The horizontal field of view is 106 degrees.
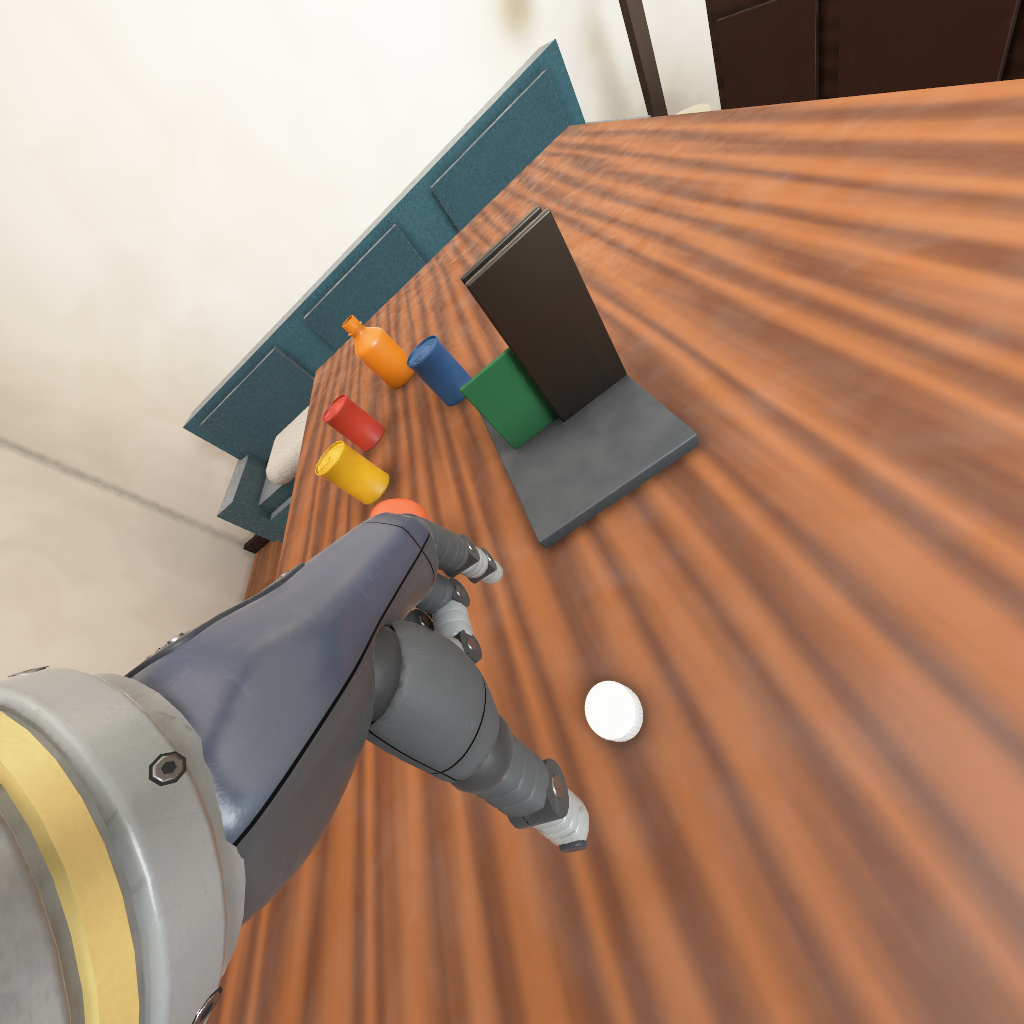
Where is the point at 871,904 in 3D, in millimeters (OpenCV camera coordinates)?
(153, 168, 164)

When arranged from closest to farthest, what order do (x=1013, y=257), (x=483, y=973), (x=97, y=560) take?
(x=483, y=973) < (x=1013, y=257) < (x=97, y=560)

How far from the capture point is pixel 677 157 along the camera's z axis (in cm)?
59.3

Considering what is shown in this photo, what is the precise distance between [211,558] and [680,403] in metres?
3.124

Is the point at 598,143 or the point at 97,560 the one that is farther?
the point at 97,560

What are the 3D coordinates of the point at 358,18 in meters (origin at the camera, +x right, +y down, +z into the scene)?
(-0.573, -1.842, 1.434)

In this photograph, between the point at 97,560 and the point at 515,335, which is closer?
the point at 515,335

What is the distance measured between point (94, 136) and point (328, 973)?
254.4 centimetres

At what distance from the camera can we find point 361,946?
0.273 metres

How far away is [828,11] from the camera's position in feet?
2.682

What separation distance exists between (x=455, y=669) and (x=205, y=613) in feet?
9.680

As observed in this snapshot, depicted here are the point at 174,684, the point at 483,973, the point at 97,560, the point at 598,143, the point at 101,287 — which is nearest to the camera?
the point at 174,684

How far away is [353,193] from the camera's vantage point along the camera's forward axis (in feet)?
5.733

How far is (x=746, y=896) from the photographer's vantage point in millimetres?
185

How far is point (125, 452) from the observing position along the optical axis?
7.226ft

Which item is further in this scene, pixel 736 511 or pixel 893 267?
pixel 893 267

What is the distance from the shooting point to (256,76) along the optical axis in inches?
57.35

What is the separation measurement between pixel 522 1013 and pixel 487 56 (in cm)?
255.7

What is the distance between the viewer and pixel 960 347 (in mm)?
249

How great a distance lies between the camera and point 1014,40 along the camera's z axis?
634 millimetres

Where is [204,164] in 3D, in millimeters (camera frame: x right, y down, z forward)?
(-1253, -1417, 1566)

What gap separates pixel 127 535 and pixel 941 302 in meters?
3.217

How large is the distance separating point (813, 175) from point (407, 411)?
60.3 centimetres
